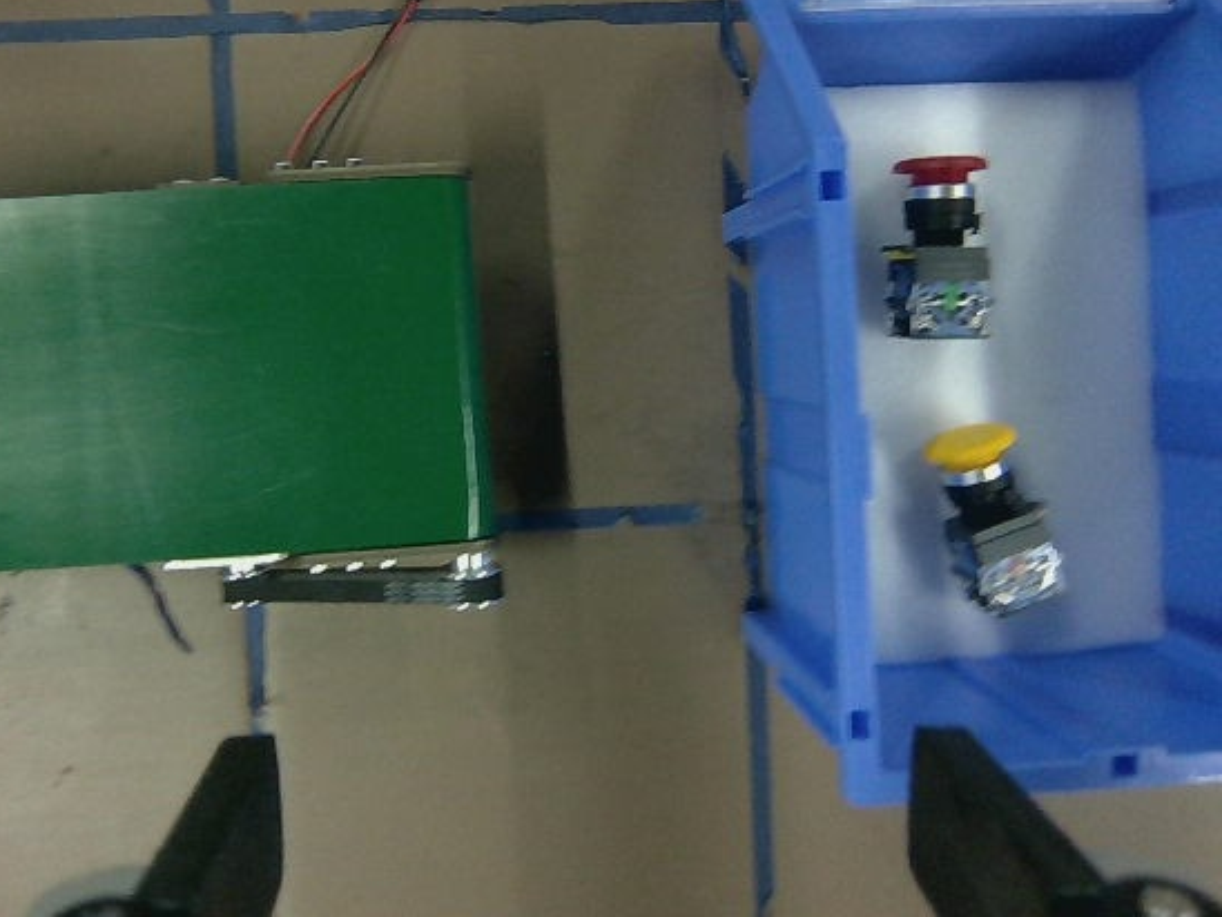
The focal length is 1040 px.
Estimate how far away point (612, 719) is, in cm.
50.1
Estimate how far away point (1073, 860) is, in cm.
11.1
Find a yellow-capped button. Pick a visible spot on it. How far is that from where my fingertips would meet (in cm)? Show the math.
Where the fingertips would meet: at (589, 755), depth ~ 16.0 cm
Yellow-capped button: at (971, 447), depth ~ 44.3 cm
Forward = object depth - fingertip depth = 44.3 - 16.0 = 28.3 cm
Right of the fingertips ~ 18.4 cm
Down from the fingertips ~ -3.0 cm
Distance = sqrt(forward**2 + right**2 + down**2) = sqrt(28.3**2 + 18.4**2 + (-3.0)**2) = 33.9 cm
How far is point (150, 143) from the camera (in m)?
0.48
